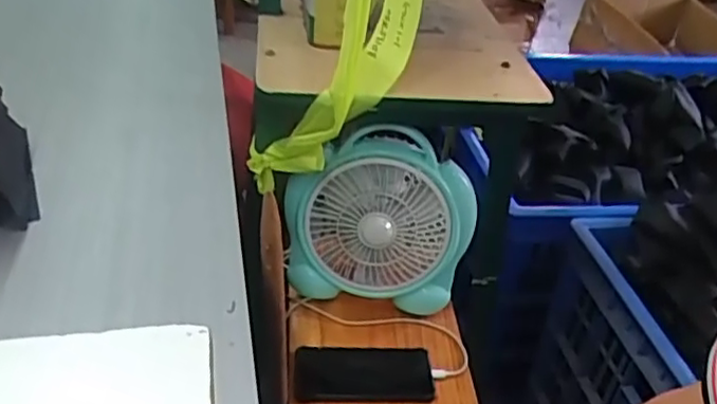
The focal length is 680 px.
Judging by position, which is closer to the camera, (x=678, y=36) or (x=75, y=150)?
(x=75, y=150)

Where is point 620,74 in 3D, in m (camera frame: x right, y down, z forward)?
(0.593, -0.289, 1.543)

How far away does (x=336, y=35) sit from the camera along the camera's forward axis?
81.9 cm

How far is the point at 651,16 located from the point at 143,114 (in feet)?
5.996

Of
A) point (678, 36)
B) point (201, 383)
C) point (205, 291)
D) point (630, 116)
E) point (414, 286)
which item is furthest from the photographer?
point (678, 36)

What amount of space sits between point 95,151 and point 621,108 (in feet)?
3.858

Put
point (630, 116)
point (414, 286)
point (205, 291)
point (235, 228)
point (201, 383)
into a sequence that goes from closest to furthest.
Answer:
point (201, 383), point (205, 291), point (235, 228), point (414, 286), point (630, 116)

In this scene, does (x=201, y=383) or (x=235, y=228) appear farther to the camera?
(x=235, y=228)

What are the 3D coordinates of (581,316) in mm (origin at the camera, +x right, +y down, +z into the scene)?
(340, 175, 1041)

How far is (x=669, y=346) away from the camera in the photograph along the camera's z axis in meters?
0.797

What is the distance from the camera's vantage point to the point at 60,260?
0.505 metres

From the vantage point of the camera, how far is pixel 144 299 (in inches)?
18.74

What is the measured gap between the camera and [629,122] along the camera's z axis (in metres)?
1.456

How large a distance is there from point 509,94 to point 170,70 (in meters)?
0.395

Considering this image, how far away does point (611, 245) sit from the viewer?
3.234ft

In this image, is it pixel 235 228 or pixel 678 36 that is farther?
pixel 678 36

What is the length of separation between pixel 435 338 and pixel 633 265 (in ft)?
0.988

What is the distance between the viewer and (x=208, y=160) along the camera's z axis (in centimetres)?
62.8

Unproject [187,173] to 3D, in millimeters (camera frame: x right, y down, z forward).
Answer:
(-152, -25, 605)

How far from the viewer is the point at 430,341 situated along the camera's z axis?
2.870ft

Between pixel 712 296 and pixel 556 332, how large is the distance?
28.2 cm

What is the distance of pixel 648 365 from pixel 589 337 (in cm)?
16.4

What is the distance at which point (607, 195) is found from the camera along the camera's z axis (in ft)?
4.133
